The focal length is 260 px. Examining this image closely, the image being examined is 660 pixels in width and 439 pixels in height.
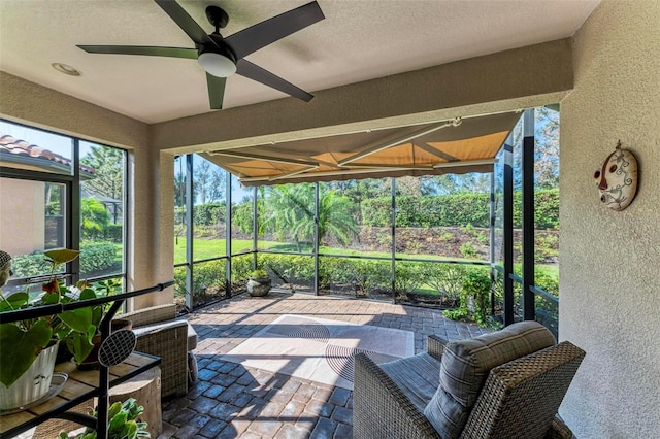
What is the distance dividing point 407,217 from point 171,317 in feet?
15.3

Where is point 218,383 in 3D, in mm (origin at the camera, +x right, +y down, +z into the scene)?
(-1169, 1718, 2740)

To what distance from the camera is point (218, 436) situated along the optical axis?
2.08 meters

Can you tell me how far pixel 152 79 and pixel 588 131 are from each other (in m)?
3.63

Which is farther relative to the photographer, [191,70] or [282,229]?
[282,229]

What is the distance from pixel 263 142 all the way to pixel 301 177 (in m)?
2.14

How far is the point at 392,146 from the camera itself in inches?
138

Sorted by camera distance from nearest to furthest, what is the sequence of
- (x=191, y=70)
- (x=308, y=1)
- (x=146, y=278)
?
(x=308, y=1) → (x=191, y=70) → (x=146, y=278)

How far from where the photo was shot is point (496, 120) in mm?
2781

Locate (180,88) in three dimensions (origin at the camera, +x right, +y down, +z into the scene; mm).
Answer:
(-1523, -1344, 2682)

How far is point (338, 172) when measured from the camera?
4.86m

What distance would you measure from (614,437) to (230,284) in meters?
5.94

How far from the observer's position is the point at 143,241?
11.8ft

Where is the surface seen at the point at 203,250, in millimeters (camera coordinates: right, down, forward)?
(-2573, 641, 5344)

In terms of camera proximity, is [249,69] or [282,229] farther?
[282,229]

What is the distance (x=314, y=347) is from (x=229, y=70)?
10.8ft

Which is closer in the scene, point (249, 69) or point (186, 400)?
point (249, 69)

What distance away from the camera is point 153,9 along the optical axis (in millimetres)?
1674

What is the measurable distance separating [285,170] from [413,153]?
232 cm

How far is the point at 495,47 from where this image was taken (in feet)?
6.73

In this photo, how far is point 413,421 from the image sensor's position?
136cm

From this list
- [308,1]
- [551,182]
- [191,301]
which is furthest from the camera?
[191,301]

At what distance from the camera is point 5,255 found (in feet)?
2.92
